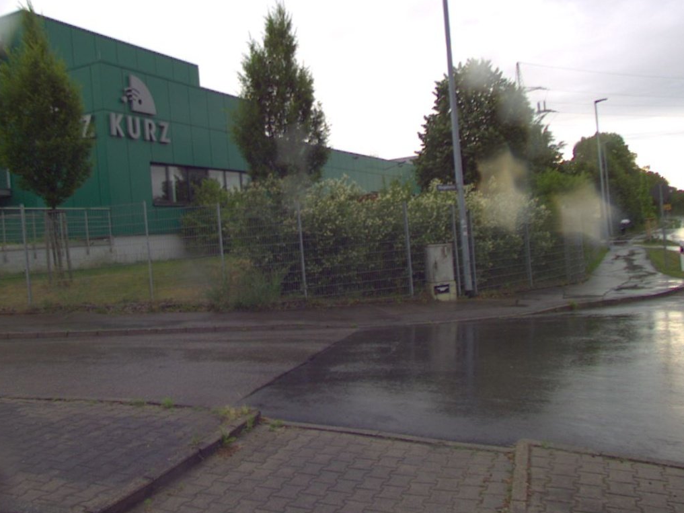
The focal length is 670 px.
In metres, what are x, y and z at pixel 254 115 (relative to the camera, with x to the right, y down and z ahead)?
(-2.25, -3.52, 17.11)

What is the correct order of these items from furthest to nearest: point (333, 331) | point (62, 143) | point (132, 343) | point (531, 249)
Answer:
point (531, 249) > point (62, 143) > point (333, 331) > point (132, 343)

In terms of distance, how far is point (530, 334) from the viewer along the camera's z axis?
17.7m

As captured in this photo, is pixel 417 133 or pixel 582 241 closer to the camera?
pixel 582 241

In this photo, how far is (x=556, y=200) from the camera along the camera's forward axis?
21921mm

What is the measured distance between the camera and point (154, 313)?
523 inches

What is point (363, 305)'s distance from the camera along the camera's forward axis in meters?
14.7

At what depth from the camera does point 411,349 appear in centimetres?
1522

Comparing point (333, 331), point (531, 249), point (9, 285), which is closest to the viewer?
point (333, 331)

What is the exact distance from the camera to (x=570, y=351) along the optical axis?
19.8 metres

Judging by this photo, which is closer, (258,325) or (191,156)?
(258,325)

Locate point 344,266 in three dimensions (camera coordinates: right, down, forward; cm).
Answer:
(3, 22, 1543)

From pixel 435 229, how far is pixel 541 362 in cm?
512

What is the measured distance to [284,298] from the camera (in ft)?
47.3

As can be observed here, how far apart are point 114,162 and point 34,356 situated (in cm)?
965

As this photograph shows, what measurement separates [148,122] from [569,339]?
15.2 meters

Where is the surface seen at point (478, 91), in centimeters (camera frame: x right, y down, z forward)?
(473, -563, 2405)

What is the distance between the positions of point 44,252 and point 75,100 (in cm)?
548

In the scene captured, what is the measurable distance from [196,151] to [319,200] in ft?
38.4

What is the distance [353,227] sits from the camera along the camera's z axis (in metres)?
15.7

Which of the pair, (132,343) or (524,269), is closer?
(132,343)

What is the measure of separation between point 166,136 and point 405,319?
14.3 m

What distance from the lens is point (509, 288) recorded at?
16969 mm
